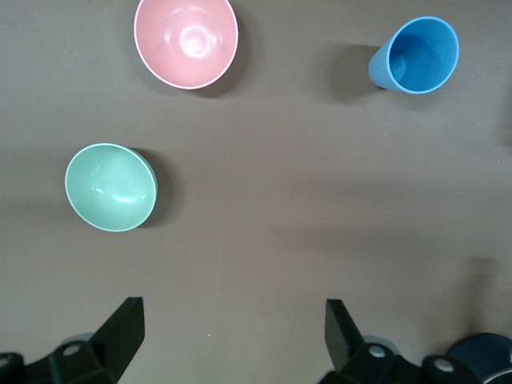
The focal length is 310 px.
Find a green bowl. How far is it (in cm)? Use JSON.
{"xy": [110, 182], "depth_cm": 49.9}
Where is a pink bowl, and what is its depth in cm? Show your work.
Location: (186, 38)
Edges: (136, 44), (237, 44)
Span in the image = 237 - 136 = 101 px
Physical span ≈ 13.2 cm
Distance = focal length · physical span / span in the image = 310 · 13.2 / 101 = 40.5 cm
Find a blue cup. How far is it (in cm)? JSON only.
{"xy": [417, 60], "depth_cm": 42.2}
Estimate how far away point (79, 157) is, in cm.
44.6
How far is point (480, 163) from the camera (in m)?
0.49
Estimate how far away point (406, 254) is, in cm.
52.9
